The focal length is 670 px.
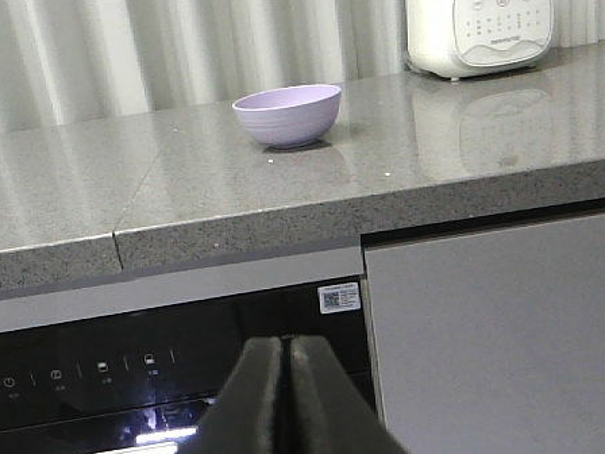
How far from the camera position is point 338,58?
4.050ft

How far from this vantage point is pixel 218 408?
92 mm

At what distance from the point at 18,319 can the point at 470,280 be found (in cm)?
44.5

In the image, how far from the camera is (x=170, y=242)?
24.69 inches

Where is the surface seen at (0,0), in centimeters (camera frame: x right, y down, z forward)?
(-53.4, -40.1, 119.5)

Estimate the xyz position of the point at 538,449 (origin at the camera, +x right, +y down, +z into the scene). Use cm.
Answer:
(25.9, 24.5, 75.9)

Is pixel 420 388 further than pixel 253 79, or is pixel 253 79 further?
pixel 253 79

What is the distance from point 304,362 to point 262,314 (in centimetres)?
57.9

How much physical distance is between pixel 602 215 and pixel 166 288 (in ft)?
1.391

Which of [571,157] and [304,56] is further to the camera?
[304,56]

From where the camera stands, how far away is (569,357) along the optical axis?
71.6 cm

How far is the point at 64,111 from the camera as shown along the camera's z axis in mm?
1235

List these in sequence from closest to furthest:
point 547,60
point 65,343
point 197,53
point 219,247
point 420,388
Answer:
point 219,247 → point 65,343 → point 420,388 → point 547,60 → point 197,53

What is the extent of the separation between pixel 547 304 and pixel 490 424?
5.97 inches

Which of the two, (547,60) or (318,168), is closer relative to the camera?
(318,168)

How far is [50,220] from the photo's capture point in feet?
2.259

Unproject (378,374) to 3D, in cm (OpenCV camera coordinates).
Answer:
(8.0, 15.5, 71.3)

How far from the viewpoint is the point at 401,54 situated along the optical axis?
1.225 m

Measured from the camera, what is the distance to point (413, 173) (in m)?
0.663

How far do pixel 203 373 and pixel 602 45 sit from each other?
907 mm

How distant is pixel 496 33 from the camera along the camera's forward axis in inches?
39.71

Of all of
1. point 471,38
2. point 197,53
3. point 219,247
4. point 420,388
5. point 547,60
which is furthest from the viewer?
point 197,53

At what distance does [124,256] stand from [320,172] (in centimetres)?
21.9
